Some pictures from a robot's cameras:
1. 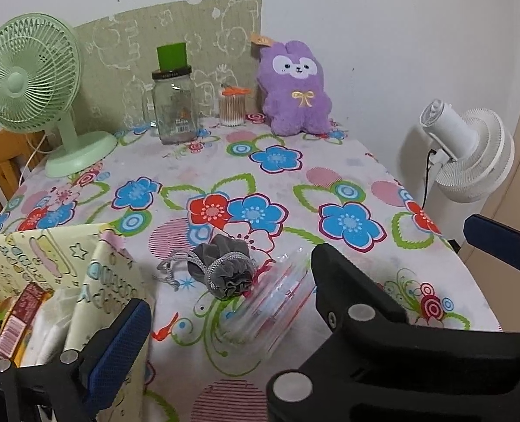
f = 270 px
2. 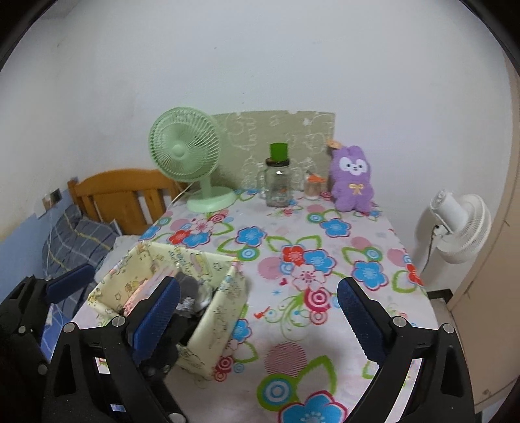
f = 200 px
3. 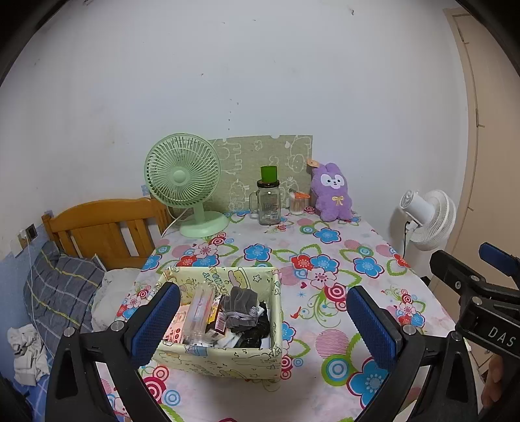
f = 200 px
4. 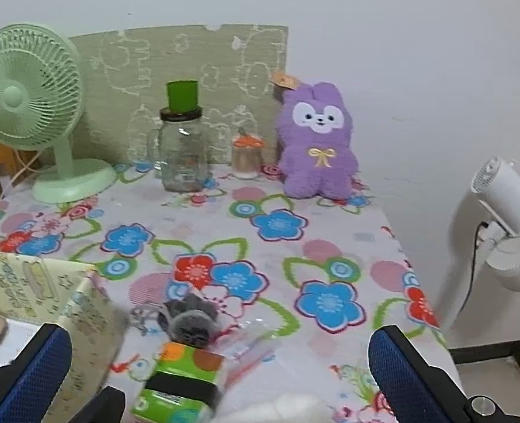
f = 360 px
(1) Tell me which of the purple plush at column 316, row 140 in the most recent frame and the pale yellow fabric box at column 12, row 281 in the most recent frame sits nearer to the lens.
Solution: pale yellow fabric box
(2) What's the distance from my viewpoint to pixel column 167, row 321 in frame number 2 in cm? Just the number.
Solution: 8.7
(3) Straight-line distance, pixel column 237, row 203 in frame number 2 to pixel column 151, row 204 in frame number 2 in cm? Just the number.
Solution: 45.4
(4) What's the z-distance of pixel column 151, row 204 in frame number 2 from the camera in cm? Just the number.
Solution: 82.1
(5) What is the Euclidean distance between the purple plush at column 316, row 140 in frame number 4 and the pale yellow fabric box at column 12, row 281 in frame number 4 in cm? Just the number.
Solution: 49.0
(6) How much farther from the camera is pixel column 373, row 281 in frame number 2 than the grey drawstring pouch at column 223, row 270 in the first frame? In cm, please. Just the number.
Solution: 12.4
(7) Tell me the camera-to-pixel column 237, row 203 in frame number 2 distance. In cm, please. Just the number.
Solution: 64.1
